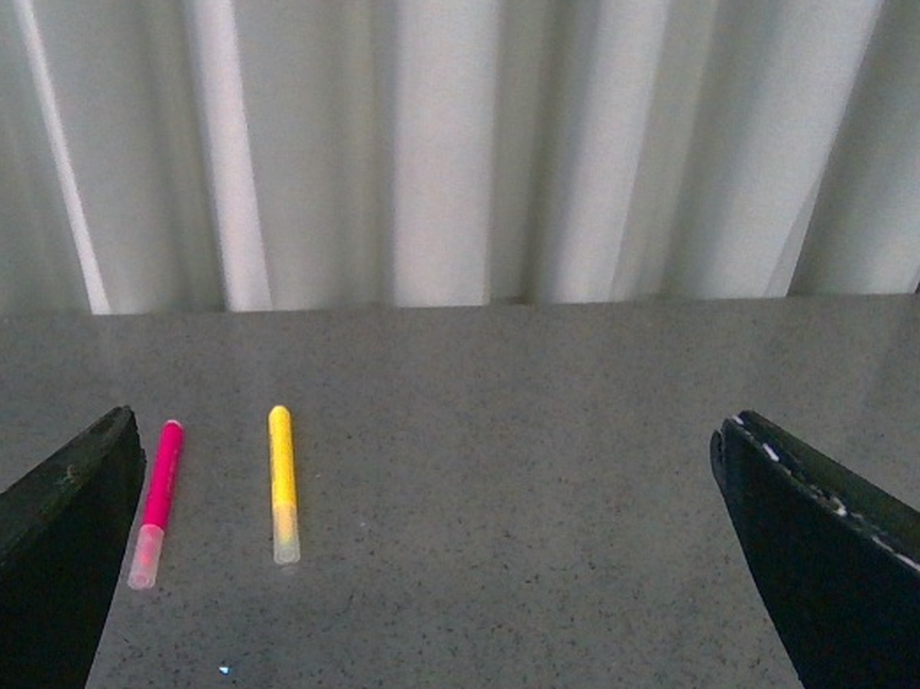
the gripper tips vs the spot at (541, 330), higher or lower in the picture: lower
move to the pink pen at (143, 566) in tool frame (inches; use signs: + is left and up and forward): 5.3, -11.2, 7.6
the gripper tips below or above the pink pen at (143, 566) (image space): above
